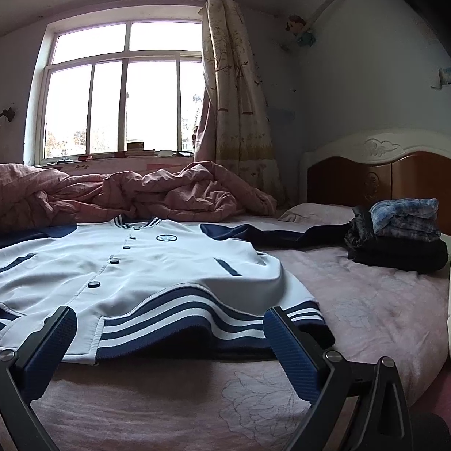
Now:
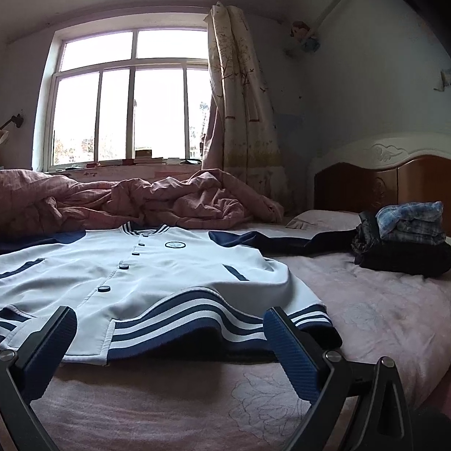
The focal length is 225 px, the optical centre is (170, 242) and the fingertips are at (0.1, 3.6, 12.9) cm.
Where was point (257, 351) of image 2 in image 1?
[247, 349]
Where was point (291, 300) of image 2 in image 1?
[284, 296]
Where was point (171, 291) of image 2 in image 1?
[160, 287]
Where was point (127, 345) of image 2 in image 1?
[116, 343]
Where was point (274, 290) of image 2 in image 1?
[266, 285]
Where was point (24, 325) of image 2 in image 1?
[14, 323]
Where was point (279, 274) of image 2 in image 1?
[272, 269]
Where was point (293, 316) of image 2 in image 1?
[286, 313]
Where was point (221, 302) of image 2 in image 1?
[211, 298]
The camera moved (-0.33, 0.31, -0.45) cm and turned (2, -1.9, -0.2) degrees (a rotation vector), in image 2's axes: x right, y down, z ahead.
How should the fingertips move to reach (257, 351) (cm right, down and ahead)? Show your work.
Same point in image 1: (247, 349)
Lens distortion: too large to triangulate
Depth ≈ 15.7 cm
Right of the camera ≈ 7.1 cm
Down from the camera ≈ 8.9 cm
From the fingertips = (right, down, depth) - fingertips = (7.1, 8.9, 15.7) - (0.1, 3.6, 12.9) = (7.0, 5.3, 2.8) cm
Would the fingertips close on that exact spot? no
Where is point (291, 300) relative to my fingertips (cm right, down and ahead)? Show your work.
Same point in image 1: (284, 296)
Lens distortion: too large to triangulate
Depth ≈ 24.3 cm
Right of the camera ≈ 15.1 cm
Down from the camera ≈ 7.2 cm
From the fingertips = (right, down, depth) - fingertips = (15.1, 7.2, 24.3) - (0.1, 3.6, 12.9) = (15.0, 3.6, 11.4) cm
Would the fingertips close on that exact spot? no
